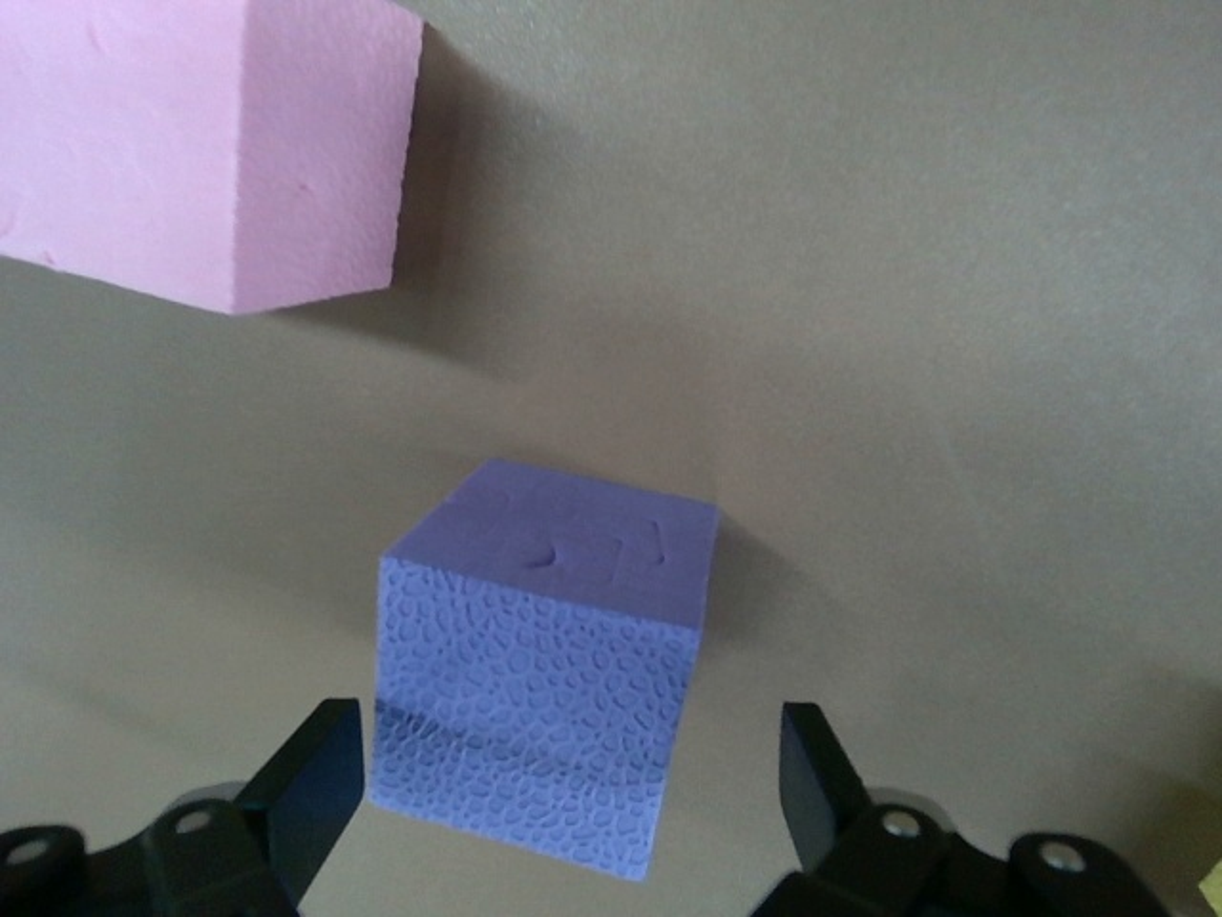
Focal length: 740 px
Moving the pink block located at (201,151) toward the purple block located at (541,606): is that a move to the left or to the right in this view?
right
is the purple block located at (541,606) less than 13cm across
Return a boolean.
true
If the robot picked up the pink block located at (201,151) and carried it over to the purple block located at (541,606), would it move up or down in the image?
down
